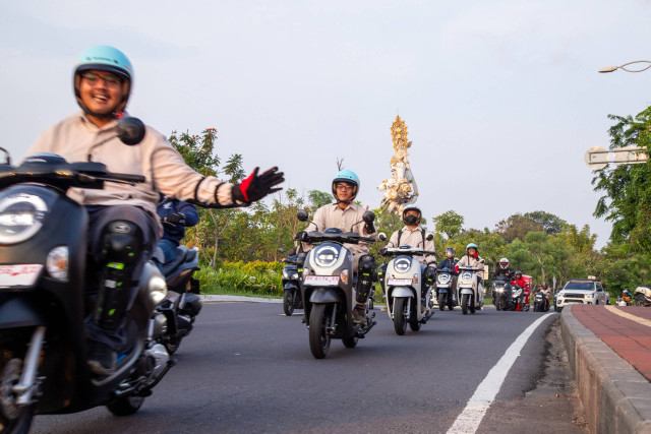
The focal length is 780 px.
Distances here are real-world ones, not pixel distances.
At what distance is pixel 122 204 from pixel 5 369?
105 centimetres

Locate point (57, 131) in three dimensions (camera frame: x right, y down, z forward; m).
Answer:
(-1.47, -0.47, 4.27)

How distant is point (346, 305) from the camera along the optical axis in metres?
8.12

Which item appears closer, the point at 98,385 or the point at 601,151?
the point at 98,385

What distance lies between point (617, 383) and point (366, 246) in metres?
5.32

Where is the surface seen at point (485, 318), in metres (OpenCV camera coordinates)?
(3.55, 2.25, 17.27)

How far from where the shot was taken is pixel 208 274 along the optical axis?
80.5 feet

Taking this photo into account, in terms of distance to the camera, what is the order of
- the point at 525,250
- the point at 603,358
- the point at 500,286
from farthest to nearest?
1. the point at 525,250
2. the point at 500,286
3. the point at 603,358

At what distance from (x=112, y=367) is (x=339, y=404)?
7.08ft

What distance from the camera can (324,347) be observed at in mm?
8094

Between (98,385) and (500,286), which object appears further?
(500,286)

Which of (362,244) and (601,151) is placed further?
(601,151)

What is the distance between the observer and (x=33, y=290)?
10.1 feet

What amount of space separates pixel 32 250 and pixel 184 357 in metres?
5.35

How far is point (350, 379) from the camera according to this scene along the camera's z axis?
658 cm

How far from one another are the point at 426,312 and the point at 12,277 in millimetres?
9659

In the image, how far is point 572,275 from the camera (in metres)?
79.1

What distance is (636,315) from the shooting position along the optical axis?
12953 millimetres

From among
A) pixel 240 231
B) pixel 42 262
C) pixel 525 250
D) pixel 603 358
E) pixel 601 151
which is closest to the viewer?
pixel 42 262

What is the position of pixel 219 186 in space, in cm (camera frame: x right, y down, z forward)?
(-56, -16, 412)

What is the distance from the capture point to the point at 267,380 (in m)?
6.44

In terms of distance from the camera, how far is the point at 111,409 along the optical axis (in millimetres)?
4816

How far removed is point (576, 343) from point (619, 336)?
1083 millimetres
